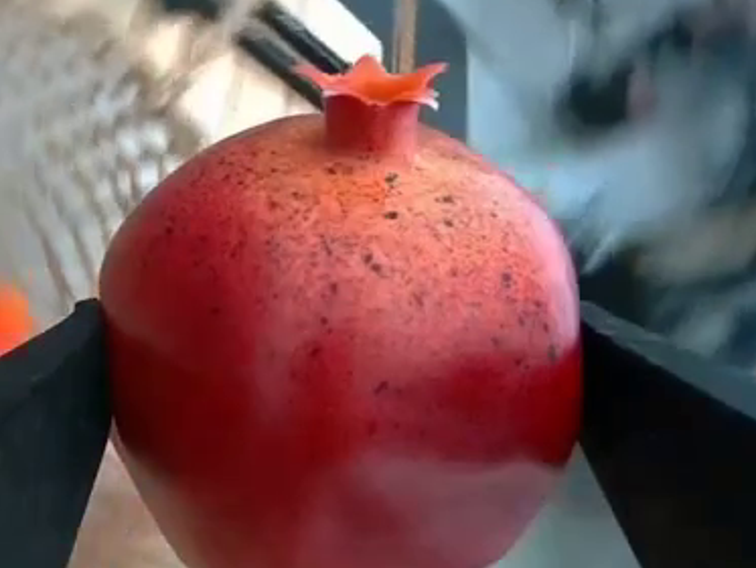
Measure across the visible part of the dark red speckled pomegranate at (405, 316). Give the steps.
Physical size ≈ 6.6 cm
Edge pixels: (108, 316), (578, 316)
Size in the image = 578 - 108 = 470 px
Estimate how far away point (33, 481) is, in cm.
7.5
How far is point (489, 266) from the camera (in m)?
0.085
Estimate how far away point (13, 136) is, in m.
0.469
